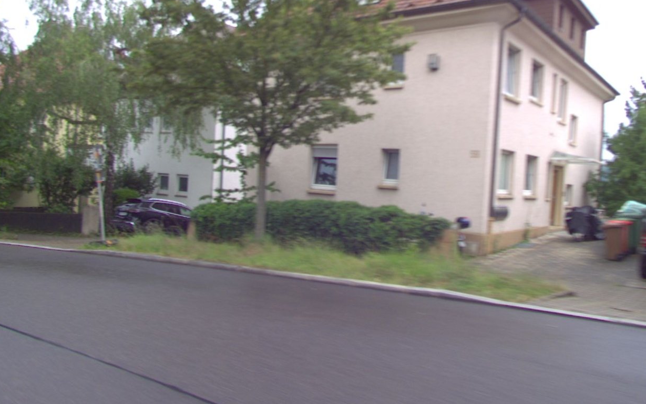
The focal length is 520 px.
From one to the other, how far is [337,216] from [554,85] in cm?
966

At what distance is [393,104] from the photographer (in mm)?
15505

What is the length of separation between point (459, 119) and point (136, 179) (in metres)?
16.9

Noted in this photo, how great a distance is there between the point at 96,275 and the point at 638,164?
19.8 meters

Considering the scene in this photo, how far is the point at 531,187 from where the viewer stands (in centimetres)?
1695

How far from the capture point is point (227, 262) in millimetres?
10794

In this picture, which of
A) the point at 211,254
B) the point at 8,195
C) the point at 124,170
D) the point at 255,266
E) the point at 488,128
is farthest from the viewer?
the point at 8,195

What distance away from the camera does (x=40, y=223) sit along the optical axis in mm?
23276

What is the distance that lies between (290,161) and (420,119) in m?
5.23

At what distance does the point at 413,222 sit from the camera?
12889 millimetres

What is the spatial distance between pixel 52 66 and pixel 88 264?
406 inches

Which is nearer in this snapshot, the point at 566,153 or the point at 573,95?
the point at 566,153

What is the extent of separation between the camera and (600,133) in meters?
23.3

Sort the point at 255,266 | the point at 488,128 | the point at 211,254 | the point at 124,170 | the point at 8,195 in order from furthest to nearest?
the point at 8,195, the point at 124,170, the point at 488,128, the point at 211,254, the point at 255,266

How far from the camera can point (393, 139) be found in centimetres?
1554

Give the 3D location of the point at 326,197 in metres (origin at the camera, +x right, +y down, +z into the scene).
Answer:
(0.15, -0.17, 17.27)

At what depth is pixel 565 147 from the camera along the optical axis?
19.1 metres

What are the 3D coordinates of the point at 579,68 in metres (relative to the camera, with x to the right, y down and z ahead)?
(9.67, -4.87, 18.76)

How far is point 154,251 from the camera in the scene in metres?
12.7

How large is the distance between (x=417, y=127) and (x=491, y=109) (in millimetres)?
2291

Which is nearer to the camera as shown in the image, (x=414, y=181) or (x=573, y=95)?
(x=414, y=181)

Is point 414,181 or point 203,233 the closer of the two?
point 414,181

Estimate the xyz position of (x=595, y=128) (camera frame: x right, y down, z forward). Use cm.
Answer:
(1225, -321, 2244)
